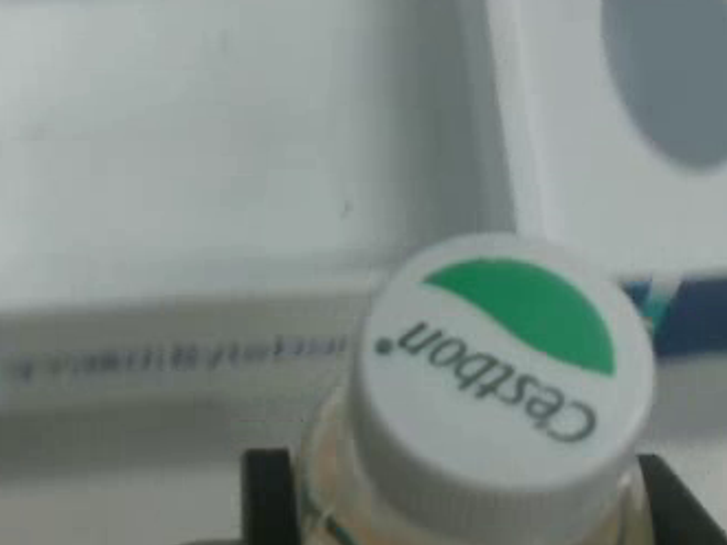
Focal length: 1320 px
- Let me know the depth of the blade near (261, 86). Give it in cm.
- The camera can't see the blade from here.
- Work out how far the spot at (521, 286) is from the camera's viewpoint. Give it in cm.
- Maybe 15.3 cm.
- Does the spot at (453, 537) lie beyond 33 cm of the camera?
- nope
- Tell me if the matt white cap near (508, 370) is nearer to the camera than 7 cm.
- nope
